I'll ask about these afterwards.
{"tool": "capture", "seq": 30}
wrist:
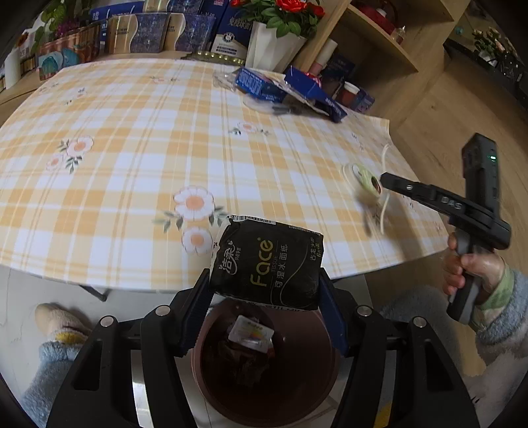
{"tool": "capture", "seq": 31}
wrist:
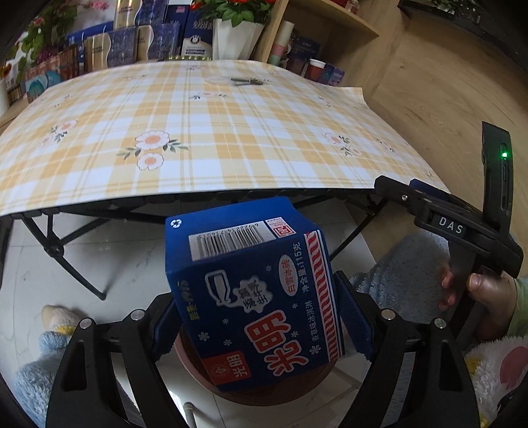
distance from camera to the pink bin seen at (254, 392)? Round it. 8in
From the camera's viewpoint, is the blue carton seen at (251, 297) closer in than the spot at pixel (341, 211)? yes
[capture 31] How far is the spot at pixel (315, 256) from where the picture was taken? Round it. 3in
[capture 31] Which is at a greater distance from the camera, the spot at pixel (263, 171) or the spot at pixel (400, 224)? the spot at pixel (400, 224)
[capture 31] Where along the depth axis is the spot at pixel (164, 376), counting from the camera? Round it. 15in
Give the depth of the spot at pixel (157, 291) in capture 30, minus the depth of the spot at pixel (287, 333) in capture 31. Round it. 2in
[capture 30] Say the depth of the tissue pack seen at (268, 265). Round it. 4in
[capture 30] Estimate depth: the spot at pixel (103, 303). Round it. 17in
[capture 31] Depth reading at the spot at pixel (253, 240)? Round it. 3in
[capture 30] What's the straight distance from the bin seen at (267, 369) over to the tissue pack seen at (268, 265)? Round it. 18in
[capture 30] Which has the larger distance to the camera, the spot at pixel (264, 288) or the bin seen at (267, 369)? the bin seen at (267, 369)
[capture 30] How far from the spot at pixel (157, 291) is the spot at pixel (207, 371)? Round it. 15in
